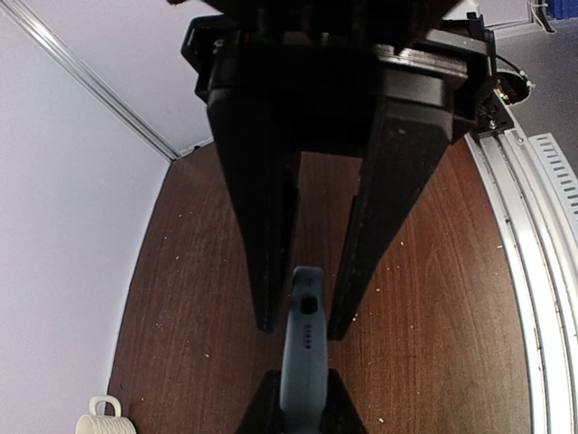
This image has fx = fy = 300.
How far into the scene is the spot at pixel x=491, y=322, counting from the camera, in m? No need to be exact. 0.26
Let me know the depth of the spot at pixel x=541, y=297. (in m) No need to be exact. 0.24
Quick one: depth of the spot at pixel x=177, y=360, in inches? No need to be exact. 17
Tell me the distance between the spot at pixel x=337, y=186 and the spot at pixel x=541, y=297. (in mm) 319
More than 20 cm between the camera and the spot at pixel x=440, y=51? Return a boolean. false
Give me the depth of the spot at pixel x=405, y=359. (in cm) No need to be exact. 29
